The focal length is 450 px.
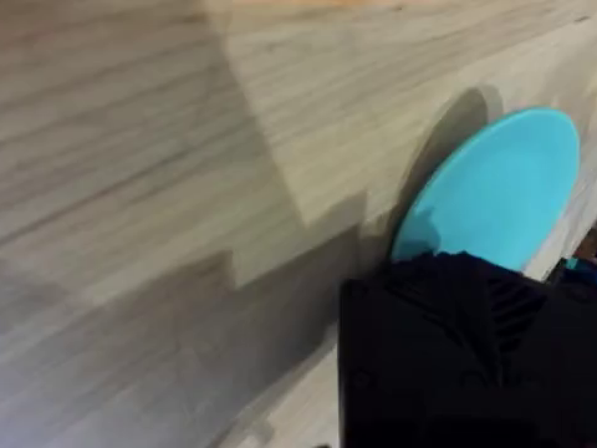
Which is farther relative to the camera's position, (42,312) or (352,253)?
(352,253)

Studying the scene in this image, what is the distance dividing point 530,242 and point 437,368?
118 mm

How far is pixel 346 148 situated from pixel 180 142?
2.30 inches

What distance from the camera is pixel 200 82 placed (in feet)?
0.301

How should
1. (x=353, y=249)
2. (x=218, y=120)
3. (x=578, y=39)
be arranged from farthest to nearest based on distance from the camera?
(x=578, y=39) → (x=353, y=249) → (x=218, y=120)

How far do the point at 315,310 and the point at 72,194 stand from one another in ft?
0.324

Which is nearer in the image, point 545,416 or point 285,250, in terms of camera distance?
point 545,416

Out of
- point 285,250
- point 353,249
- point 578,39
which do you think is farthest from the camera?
point 578,39

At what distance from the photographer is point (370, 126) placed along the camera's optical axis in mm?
142

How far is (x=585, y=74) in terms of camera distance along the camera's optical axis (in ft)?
1.082

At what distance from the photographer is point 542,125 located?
18.1cm

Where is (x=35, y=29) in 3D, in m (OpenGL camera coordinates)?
(-0.038, 0.028, -0.068)

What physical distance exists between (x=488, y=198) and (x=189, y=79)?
146mm

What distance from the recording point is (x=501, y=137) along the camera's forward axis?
177 millimetres

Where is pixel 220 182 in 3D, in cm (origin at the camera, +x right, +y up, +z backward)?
(-1.8, 1.0, -10.5)

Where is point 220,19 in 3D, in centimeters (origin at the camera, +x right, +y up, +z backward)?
(-1.5, 4.0, -8.9)

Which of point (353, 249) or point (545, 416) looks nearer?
point (545, 416)

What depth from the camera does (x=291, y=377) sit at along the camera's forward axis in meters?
0.169

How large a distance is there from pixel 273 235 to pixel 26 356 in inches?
2.47

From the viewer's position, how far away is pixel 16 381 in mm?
88

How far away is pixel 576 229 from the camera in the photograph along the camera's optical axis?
2.251ft

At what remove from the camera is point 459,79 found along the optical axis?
0.176 m

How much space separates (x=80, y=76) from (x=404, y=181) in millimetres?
122
